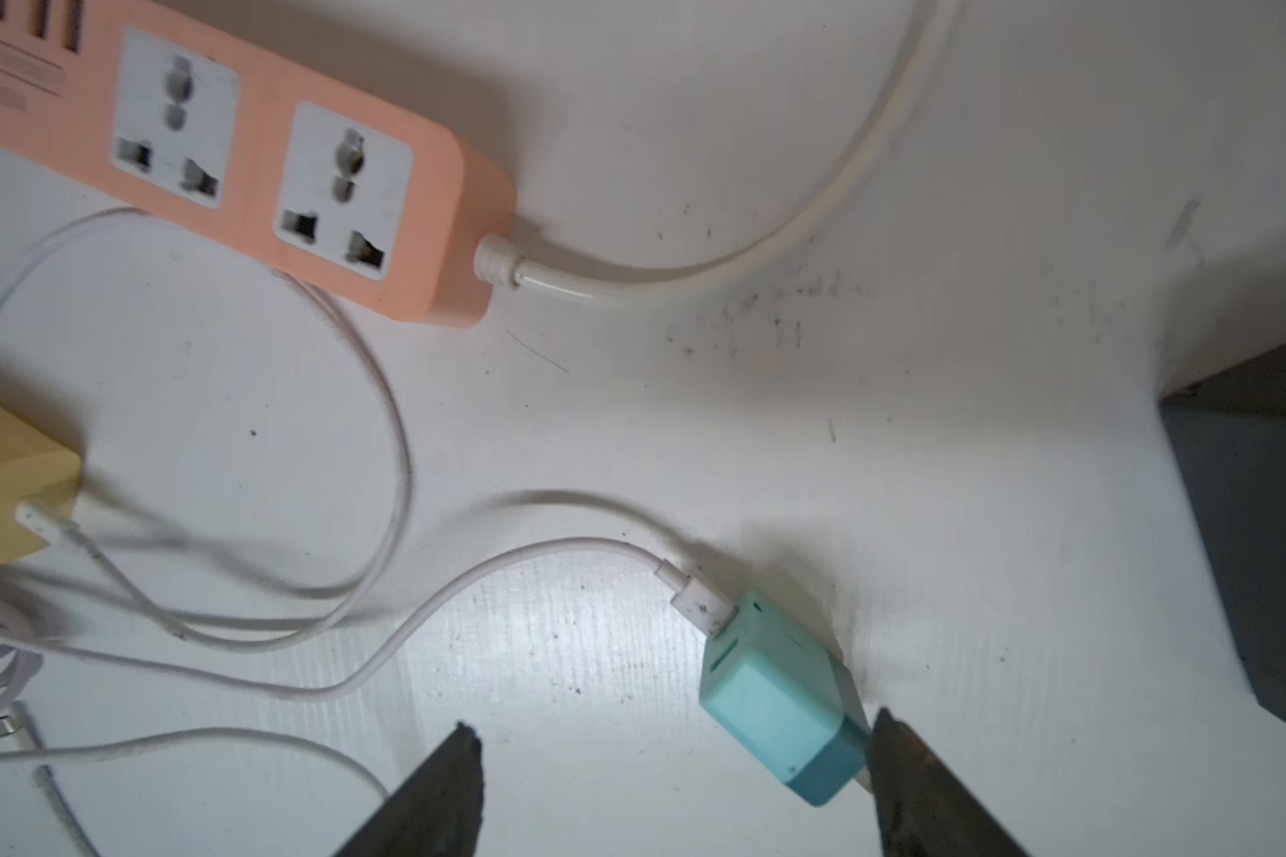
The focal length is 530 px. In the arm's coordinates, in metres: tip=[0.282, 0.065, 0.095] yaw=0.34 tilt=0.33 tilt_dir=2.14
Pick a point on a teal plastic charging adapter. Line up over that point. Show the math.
Teal plastic charging adapter: pixel (780, 695)
Where the gripper would land: (691, 590)
Error right in the image ≈ 0.026 m
Error up in the image ≈ -0.013 m
Image right, in the arm's axes = (cos(yaw), sin(yaw)) = (cos(0.34), sin(0.34)) = (0.943, 0.333)
Image up, in the arm's axes = (-sin(yaw), cos(yaw)) = (-0.333, 0.943)
Move = error right × image right + error up × image up = 0.026 × (0.943, 0.333) + (-0.013) × (-0.333, 0.943) = (0.029, -0.004) m
New position = tip + move = (0.282, 0.065) + (0.029, -0.004) = (0.311, 0.061) m
Distance to move = √(0.029² + (-0.004)²) = 0.029 m
Lined up already (within 0.02 m)? 0.029 ≥ 0.02, so no
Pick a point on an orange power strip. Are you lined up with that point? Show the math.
Orange power strip: pixel (285, 164)
Where the gripper would land: (691, 590)
Error right in the image ≈ -0.109 m
Error up in the image ≈ 0.115 m
Image right, in the arm's axes = (cos(yaw), sin(yaw)) = (cos(0.34), sin(0.34)) = (0.943, 0.333)
Image up, in the arm's axes = (-sin(yaw), cos(yaw)) = (-0.333, 0.943)
Move = error right × image right + error up × image up = -0.109 × (0.943, 0.333) + 0.115 × (-0.333, 0.943) = (-0.141, 0.072) m
New position = tip + move = (0.282, 0.065) + (-0.141, 0.072) = (0.141, 0.137) m
Distance to move = √((-0.141)² + 0.072²) = 0.158 m
Lined up (within 0.02 m)? 0.158 ≥ 0.02, so no
